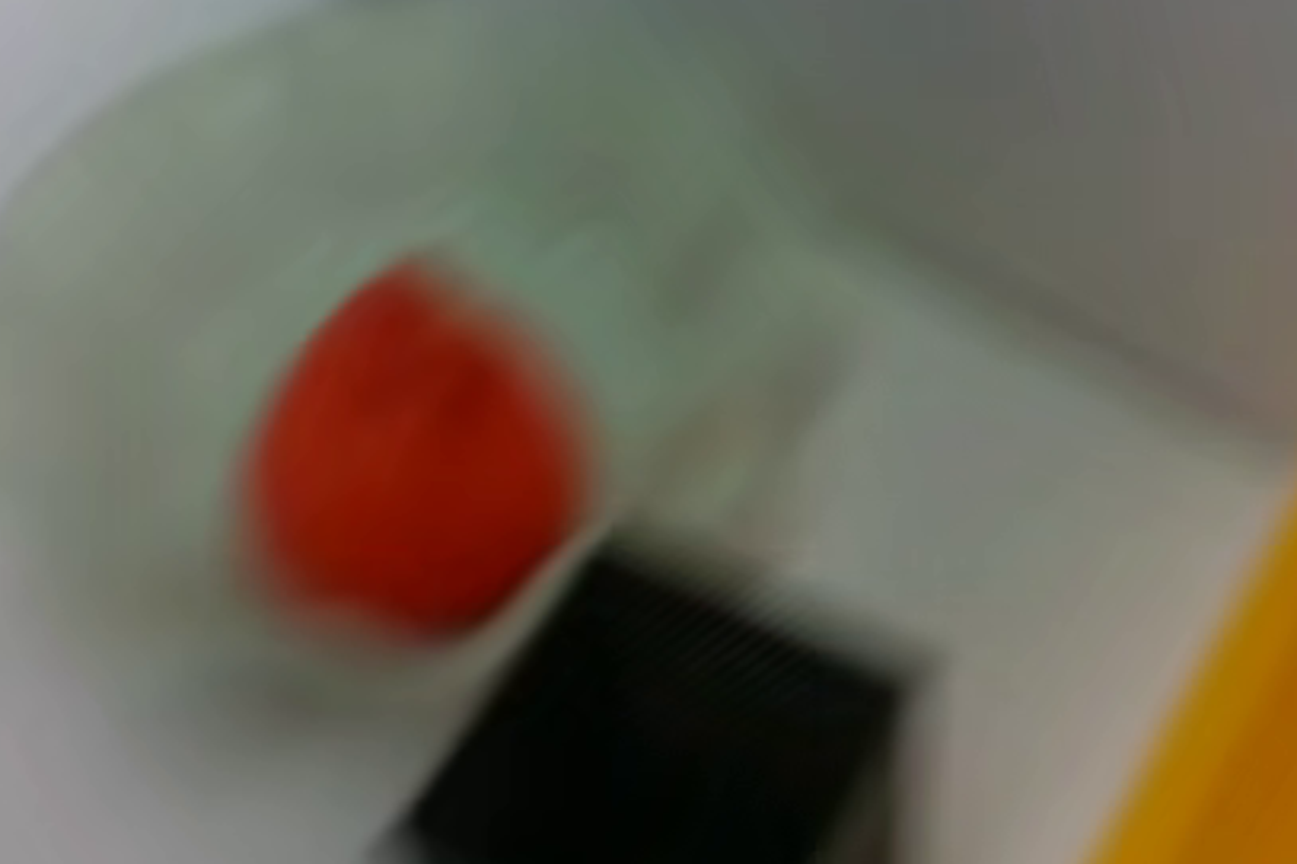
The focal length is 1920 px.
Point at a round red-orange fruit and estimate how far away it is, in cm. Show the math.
Pixel: (415, 467)
Edge pixels: (297, 358), (520, 581)
Span in the image = √((520 - 297)² + (581 - 358)²) = 315 px
True span ≈ 7.8 cm
Distance from the camera = focal length × true span / span in the image = 1920 × 7.8 / 315 = 47.5 cm
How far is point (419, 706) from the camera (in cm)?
47.4
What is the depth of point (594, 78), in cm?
56.2
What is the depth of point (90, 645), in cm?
49.1
